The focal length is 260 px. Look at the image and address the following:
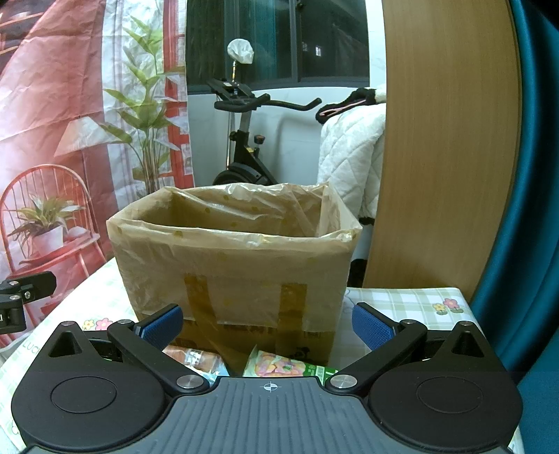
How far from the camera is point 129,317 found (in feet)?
1.46

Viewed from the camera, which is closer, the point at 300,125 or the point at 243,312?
the point at 243,312

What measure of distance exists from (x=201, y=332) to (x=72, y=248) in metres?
0.86

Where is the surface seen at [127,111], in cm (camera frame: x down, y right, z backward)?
(-52.9, -58.5, -82.3)

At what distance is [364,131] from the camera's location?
2.307 feet

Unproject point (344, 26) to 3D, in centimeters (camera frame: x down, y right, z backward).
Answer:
(-119.9, 37.9, -103.2)

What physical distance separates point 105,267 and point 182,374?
27.01 inches

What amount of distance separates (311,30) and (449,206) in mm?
1411

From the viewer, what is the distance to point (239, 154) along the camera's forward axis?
1.31m

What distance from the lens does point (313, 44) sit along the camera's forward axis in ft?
4.00

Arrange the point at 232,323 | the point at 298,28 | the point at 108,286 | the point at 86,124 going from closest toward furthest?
the point at 232,323
the point at 108,286
the point at 86,124
the point at 298,28

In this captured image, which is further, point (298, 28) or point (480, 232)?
point (298, 28)

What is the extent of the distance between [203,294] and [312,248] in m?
0.14

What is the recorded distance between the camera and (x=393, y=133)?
0.51m

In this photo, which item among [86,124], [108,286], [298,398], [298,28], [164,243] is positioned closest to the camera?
[298,398]

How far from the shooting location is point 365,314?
0.351ft

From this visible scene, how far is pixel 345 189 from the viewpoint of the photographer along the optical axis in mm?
792

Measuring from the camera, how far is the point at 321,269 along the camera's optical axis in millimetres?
257

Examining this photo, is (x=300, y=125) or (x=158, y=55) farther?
(x=300, y=125)

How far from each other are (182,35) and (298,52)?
2.495ft

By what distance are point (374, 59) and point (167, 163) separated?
1095 mm

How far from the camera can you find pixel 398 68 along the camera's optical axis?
0.43m

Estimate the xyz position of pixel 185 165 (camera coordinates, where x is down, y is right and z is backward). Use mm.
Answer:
(-367, -417, -1129)
